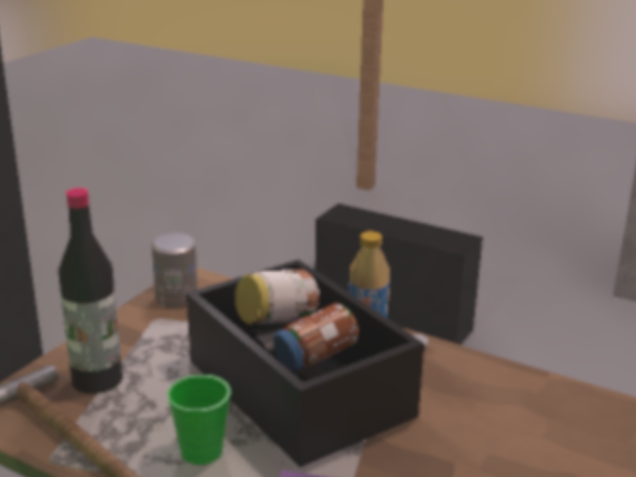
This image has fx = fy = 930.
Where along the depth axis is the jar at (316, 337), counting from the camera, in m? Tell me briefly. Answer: Approximately 1.24 m.
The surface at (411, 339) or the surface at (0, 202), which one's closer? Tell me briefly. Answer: Closer: the surface at (411, 339)
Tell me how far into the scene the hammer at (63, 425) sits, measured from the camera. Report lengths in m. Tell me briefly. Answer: 1.22 m from the camera.
